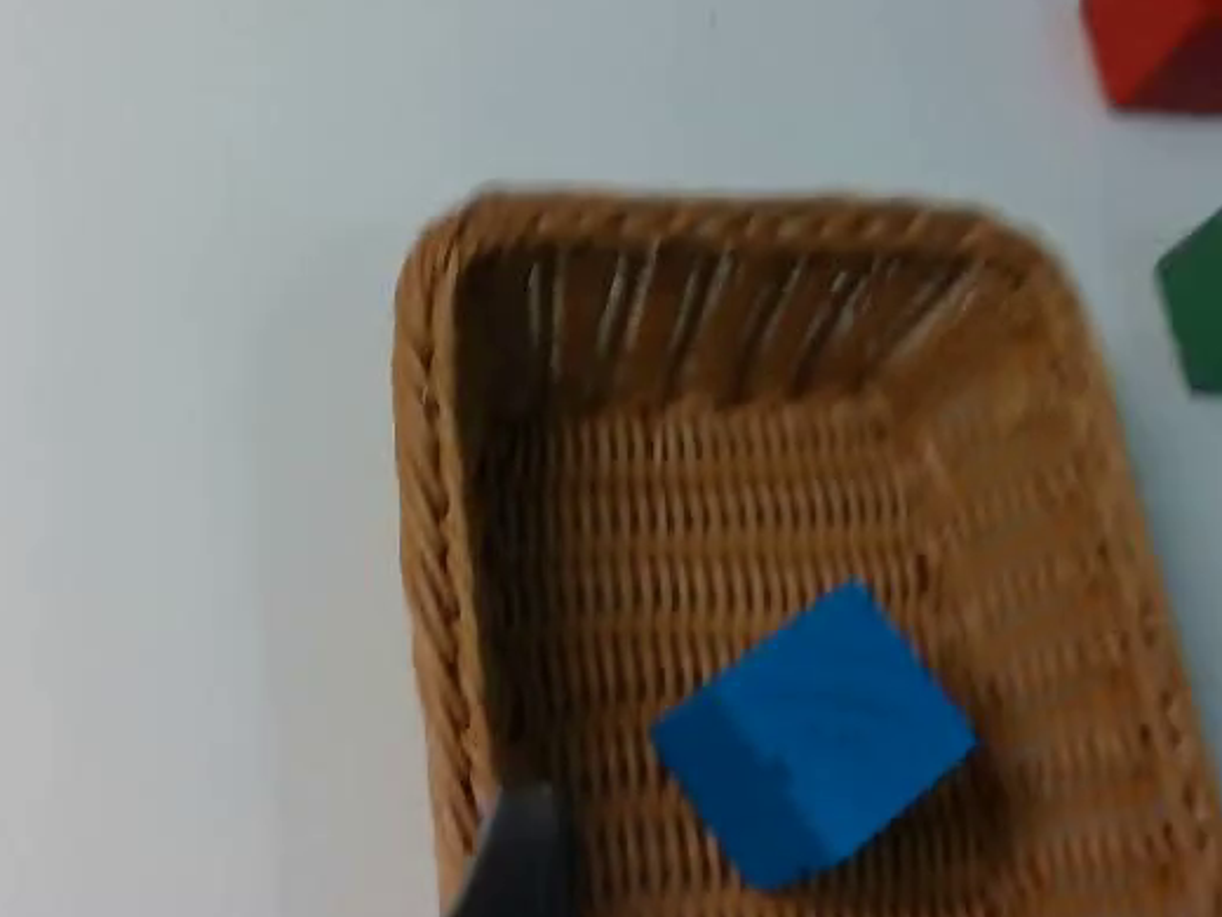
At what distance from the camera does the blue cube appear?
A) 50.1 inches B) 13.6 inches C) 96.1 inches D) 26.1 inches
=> B
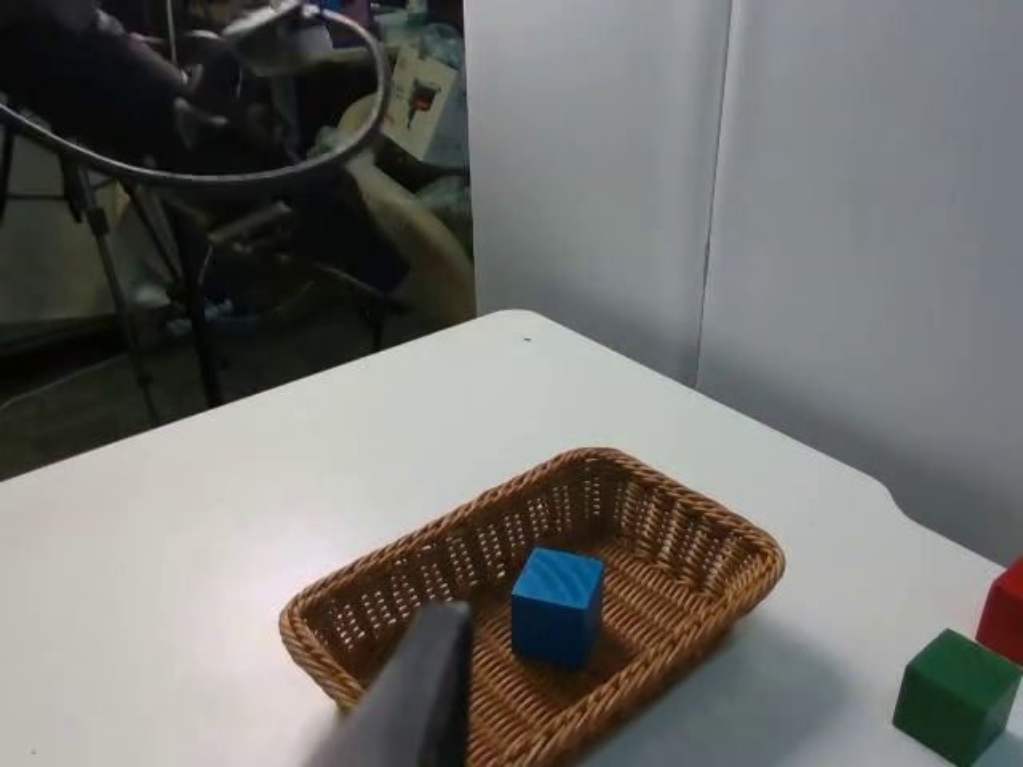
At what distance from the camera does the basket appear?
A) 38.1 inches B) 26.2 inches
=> B
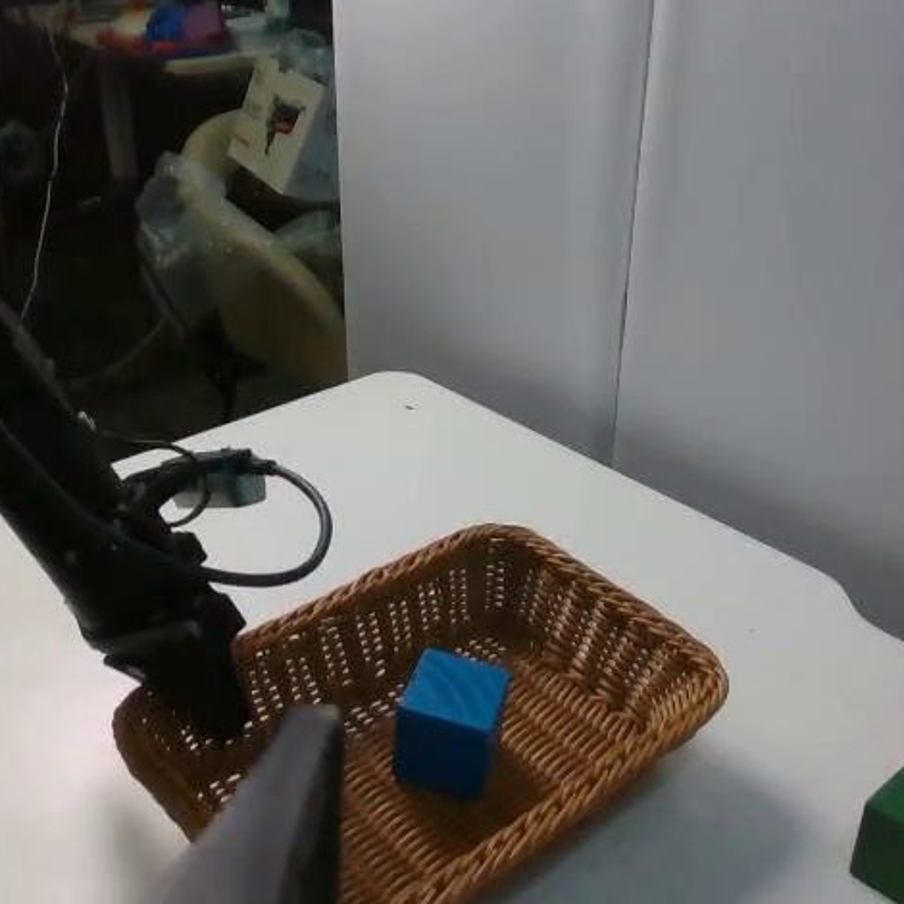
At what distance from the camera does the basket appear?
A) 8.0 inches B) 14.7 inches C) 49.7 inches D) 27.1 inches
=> D
